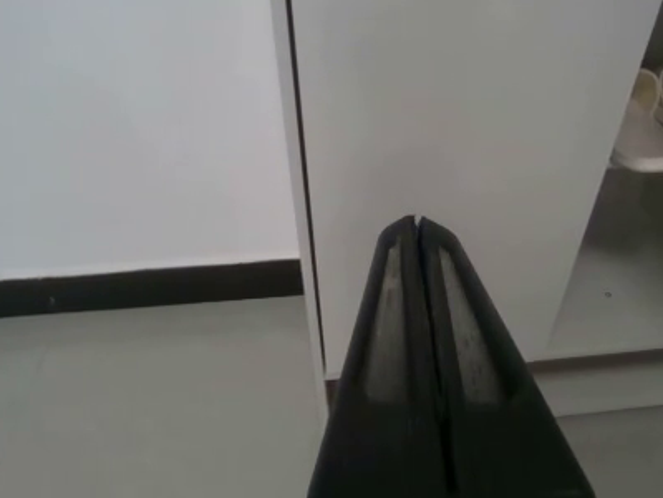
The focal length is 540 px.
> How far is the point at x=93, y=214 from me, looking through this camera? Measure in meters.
0.700 m
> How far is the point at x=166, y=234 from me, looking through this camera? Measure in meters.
0.722 m
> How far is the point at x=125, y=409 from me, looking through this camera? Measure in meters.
0.678 m
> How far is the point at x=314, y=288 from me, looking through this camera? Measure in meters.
0.436 m
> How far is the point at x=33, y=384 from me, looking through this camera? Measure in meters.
0.714 m
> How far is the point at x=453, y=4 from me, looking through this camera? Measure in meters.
0.307 m
